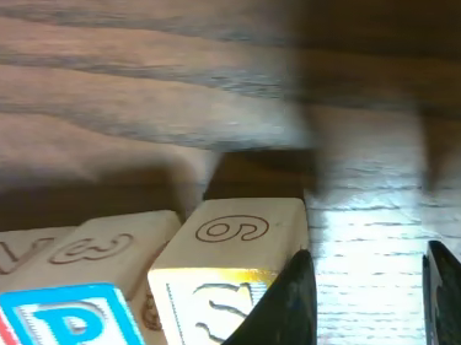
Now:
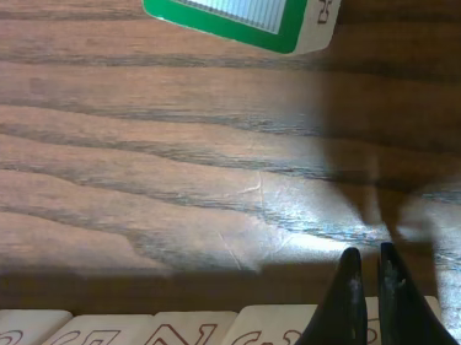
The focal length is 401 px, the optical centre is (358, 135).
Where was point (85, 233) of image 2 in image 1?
out of view
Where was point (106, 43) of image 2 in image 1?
out of view
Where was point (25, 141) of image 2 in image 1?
out of view
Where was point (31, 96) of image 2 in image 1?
out of view
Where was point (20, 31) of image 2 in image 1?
out of view
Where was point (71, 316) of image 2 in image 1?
out of view
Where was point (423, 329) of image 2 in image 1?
on the gripper
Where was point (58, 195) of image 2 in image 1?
out of view
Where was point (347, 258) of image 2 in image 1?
on the gripper
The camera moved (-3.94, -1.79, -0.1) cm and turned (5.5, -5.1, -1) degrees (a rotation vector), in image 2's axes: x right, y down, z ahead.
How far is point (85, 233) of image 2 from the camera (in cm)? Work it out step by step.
In image 1: out of view, so can't triangulate
Depth: about 12.3 cm
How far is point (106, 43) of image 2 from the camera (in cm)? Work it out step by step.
In image 1: out of view, so can't triangulate
Depth: about 10.7 cm
